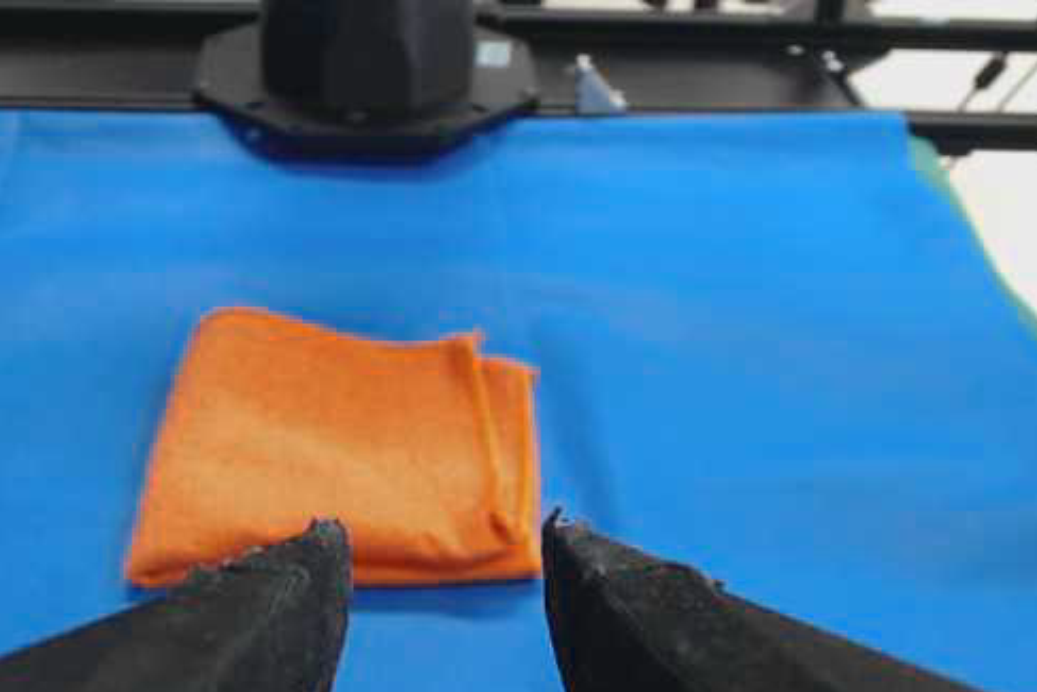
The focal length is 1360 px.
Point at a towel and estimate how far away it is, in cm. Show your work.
Pixel: (337, 446)
Opposite edges: (152, 447), (537, 447)
Span in pixels = 537 − 152 = 385 px
Physical span ≈ 15.4 cm
Depth = focal length × physical span / span in pixels = 1360 × 15.4 / 385 = 54.4 cm
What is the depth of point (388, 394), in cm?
57.7
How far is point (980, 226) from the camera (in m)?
0.742
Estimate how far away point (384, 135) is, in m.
0.769
